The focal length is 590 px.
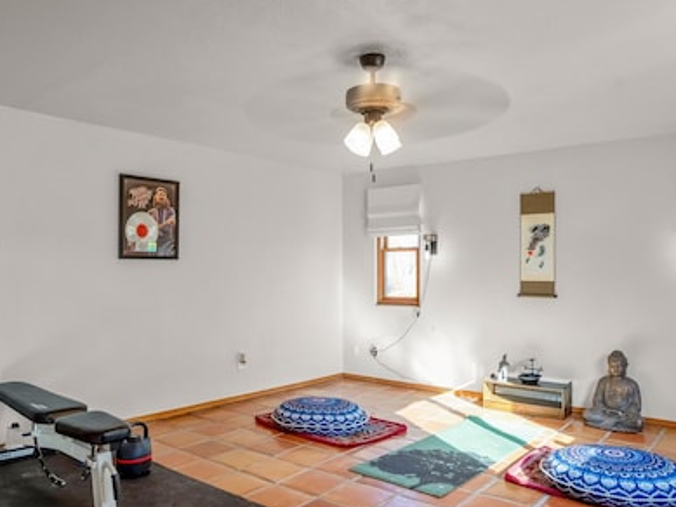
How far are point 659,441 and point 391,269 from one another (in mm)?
3175

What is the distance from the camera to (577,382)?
5787mm

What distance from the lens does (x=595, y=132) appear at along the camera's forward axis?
537cm

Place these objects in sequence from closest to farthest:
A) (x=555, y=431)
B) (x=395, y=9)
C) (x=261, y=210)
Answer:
(x=395, y=9) → (x=555, y=431) → (x=261, y=210)

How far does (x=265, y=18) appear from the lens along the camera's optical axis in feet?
9.54

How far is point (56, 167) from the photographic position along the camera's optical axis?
451cm

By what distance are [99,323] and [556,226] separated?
14.1 ft

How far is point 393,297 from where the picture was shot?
7.00 meters

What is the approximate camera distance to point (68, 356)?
4498mm

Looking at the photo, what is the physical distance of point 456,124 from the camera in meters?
4.99

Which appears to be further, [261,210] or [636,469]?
[261,210]

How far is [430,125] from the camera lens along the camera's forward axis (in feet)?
16.4

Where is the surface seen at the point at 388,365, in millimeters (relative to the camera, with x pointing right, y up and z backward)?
(573, -1319, -6971)

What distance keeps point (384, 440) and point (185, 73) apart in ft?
10.0

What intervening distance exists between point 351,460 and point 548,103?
9.50ft

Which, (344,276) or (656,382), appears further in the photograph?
(344,276)

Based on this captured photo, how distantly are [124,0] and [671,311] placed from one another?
496 cm

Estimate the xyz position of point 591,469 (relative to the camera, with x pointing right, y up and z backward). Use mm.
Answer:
(1467, -1268, -3558)

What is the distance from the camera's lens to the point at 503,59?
141 inches

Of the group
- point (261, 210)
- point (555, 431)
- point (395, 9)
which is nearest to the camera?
point (395, 9)

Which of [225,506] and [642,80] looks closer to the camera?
[225,506]

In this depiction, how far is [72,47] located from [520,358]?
16.0ft

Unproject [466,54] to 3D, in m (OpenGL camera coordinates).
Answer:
(0.70, 1.10, -3.47)
